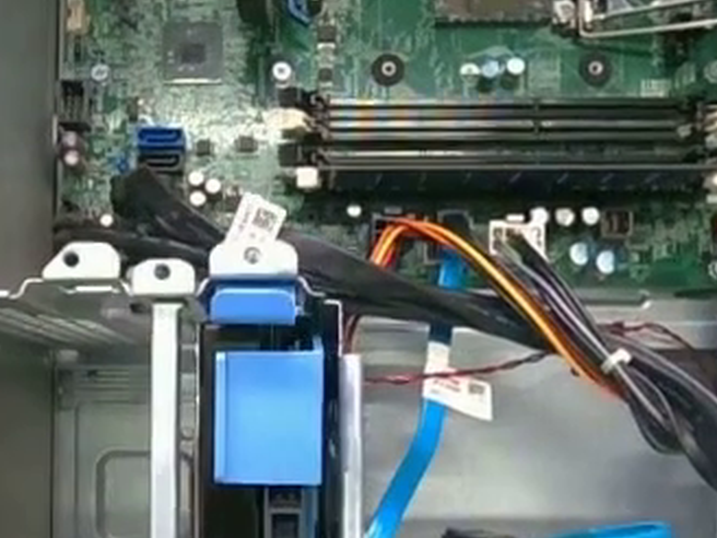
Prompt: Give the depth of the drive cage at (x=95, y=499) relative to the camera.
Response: Looks like 30.8 cm.

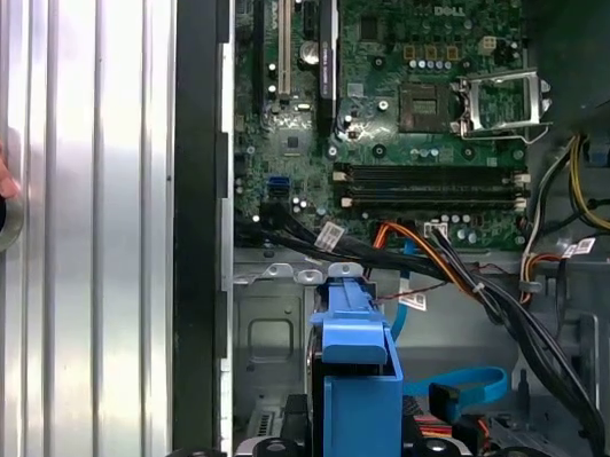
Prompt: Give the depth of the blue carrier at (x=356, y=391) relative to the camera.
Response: Looks like 11.4 cm.

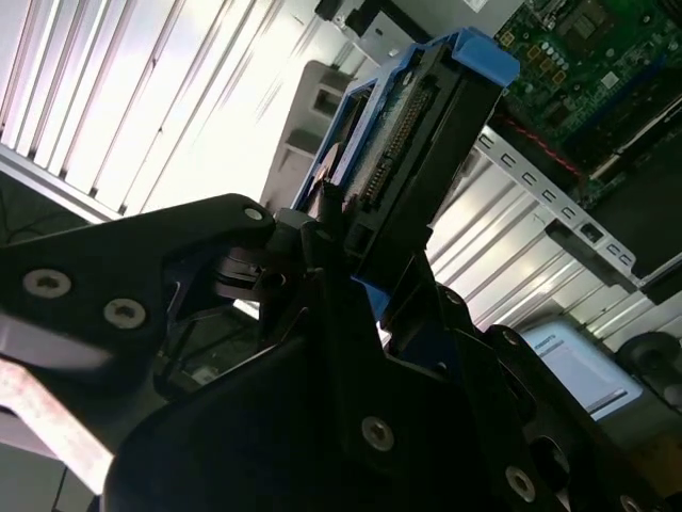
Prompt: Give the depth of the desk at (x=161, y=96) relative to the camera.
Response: Looks like 46.8 cm.

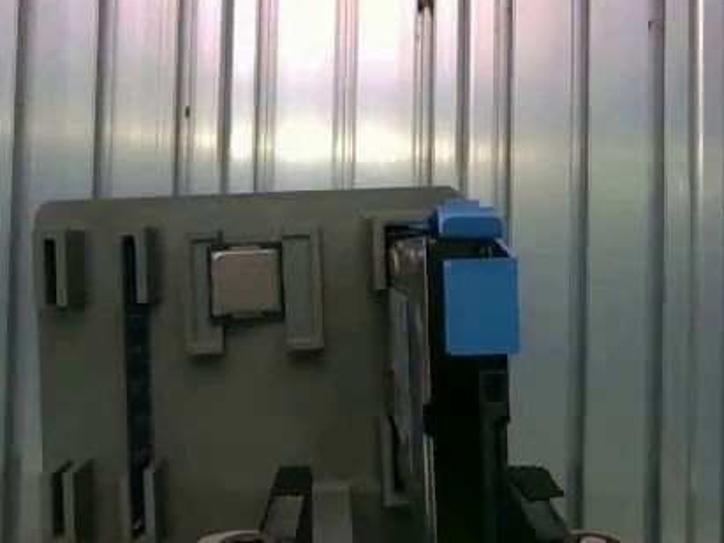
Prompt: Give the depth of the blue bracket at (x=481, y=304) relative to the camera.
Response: Looks like 19.0 cm.

